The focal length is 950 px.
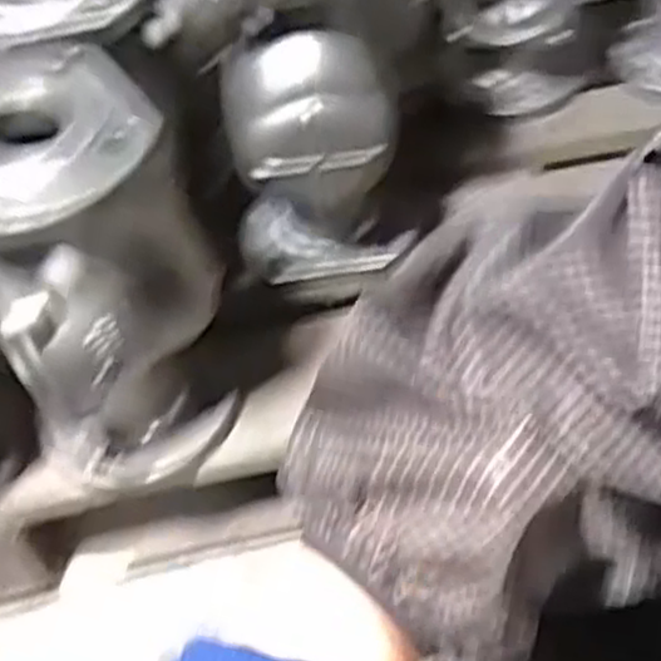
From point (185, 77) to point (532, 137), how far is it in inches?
14.94

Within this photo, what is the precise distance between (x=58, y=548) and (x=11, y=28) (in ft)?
1.398

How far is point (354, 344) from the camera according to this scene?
0.851ft

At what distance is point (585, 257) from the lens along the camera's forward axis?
9.98 inches

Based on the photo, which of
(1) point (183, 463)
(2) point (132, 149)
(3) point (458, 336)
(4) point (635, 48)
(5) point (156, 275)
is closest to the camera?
(3) point (458, 336)

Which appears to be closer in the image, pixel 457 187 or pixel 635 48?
pixel 457 187

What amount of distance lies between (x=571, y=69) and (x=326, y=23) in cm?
41.1

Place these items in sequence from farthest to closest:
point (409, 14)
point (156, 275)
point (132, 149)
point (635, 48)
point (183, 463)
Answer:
point (635, 48), point (409, 14), point (183, 463), point (156, 275), point (132, 149)

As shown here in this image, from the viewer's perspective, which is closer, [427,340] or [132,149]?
[427,340]

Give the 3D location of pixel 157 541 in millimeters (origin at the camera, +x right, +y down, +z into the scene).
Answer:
(-158, 193, 853)

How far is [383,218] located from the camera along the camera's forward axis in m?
0.924

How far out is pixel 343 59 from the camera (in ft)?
2.501

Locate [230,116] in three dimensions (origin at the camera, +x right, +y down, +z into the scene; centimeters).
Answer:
(-7.9, -16.4, 79.9)

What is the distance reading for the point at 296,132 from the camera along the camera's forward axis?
76.5 centimetres

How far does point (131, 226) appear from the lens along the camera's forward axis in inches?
25.85

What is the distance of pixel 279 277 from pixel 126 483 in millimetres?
243

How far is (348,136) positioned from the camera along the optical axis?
0.764 meters

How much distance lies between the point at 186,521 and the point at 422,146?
44.6 centimetres

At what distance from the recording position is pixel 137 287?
0.665 metres

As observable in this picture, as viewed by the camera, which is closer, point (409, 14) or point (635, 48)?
point (409, 14)

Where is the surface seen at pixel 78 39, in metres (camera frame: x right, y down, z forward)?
(-0.162, -0.182, 0.664)

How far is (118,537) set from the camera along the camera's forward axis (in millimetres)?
855

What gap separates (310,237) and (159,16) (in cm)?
21.6
